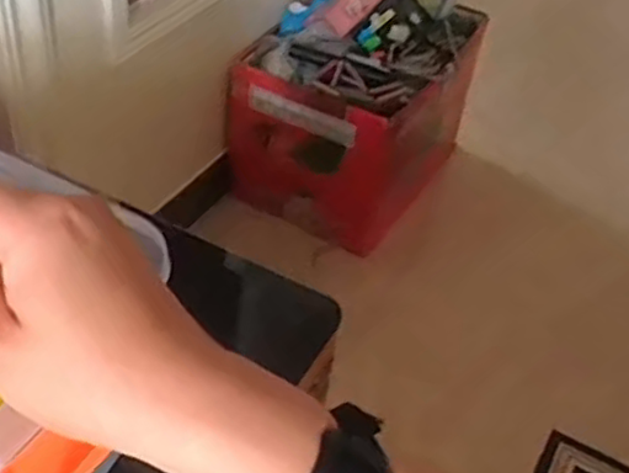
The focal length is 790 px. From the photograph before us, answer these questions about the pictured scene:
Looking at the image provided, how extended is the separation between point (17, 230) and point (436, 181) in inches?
40.51

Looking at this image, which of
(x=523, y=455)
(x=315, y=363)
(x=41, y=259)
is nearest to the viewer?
(x=41, y=259)

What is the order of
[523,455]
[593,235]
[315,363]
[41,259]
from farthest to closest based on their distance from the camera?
[523,455] > [593,235] > [315,363] > [41,259]

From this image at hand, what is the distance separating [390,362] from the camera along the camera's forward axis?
142.3 centimetres

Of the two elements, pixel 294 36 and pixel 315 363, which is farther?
pixel 294 36

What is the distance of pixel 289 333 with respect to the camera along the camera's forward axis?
608 mm

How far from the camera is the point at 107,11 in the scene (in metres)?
0.90

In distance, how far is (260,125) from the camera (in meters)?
1.25

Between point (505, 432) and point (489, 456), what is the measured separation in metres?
0.06

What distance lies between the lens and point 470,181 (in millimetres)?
1224

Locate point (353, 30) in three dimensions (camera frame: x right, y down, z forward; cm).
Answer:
(5.7, -31.4, 123.5)

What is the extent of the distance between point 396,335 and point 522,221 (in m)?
0.32

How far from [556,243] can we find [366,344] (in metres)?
0.38

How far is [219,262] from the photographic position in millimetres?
617

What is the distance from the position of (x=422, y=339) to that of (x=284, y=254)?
0.908ft

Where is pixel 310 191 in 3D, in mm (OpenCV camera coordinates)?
(-8, -73, 1303)

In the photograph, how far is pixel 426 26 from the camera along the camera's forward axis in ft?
4.27

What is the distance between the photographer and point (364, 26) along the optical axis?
4.120ft

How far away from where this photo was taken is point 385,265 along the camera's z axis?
136.1 cm

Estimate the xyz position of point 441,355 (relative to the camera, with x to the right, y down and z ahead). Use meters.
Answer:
(0.213, 0.203, 1.396)

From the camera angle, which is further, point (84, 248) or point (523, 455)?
point (523, 455)

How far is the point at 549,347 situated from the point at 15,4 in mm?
942

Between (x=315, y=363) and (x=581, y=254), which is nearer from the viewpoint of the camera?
(x=315, y=363)
